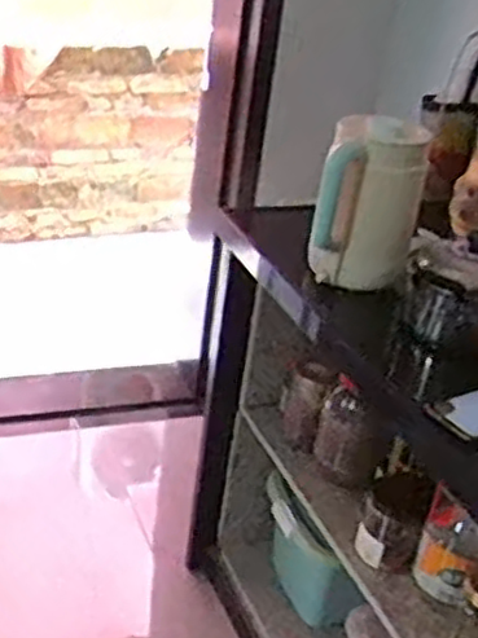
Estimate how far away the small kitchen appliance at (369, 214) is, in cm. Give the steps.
Edges: (387, 115), (350, 291)
Actual size ≈ 24.5 cm
Size in pixels = sqrt((387 - 350)^2 + (291 - 115)^2) = 180 px
Focal length ≈ 880 px
Distance from the camera = focal length * actual size / size in pixels = 880 * 24.5 / 180 = 119.8 cm
